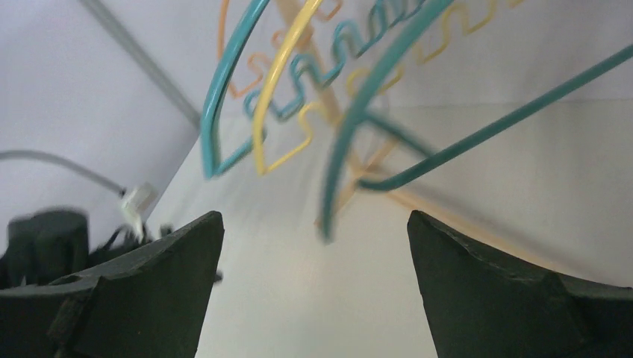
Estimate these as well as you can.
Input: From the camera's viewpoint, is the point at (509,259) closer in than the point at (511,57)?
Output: yes
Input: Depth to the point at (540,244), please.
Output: approximately 48.8 cm
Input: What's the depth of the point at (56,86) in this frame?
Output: approximately 72.5 cm
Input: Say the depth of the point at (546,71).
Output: approximately 57.8 cm
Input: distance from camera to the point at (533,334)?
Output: approximately 6.4 cm
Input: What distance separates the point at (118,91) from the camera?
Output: approximately 84.6 cm
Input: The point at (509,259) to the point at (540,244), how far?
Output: approximately 49.6 cm
